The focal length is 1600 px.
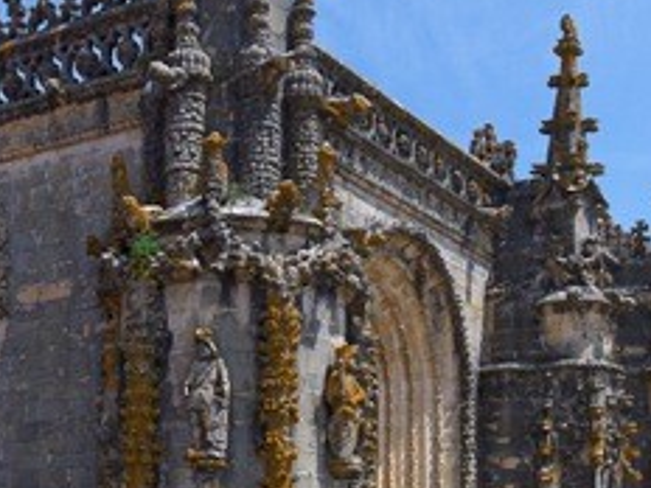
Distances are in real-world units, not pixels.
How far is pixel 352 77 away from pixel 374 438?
4688mm

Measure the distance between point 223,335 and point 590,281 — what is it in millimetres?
8490

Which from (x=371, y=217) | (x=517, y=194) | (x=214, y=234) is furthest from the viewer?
(x=517, y=194)

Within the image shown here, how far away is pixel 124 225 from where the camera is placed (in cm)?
1693

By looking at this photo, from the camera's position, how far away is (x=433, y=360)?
2242 centimetres

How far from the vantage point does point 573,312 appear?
2271 centimetres

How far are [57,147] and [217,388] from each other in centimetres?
443

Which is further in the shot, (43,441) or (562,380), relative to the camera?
(562,380)

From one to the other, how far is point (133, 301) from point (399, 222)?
5.43 m

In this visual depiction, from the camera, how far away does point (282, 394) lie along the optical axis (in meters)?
15.8

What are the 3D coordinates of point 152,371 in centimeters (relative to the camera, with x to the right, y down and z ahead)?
(-175, 129, 1622)

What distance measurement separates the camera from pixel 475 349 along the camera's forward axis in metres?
23.0

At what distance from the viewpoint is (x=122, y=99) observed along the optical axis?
59.3ft

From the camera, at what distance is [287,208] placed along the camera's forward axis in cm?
1615

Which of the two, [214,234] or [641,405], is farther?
[641,405]

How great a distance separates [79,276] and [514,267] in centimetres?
797

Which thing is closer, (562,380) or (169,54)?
(169,54)

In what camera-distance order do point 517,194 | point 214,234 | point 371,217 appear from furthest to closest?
point 517,194 > point 371,217 > point 214,234

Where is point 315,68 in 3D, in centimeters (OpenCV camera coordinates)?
(-11, -195, 1774)

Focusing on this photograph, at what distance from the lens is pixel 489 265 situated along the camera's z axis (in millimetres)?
23906

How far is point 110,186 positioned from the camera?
1809 cm

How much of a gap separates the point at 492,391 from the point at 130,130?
746cm

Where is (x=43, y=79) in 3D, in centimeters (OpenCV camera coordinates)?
(-338, -197, 1909)
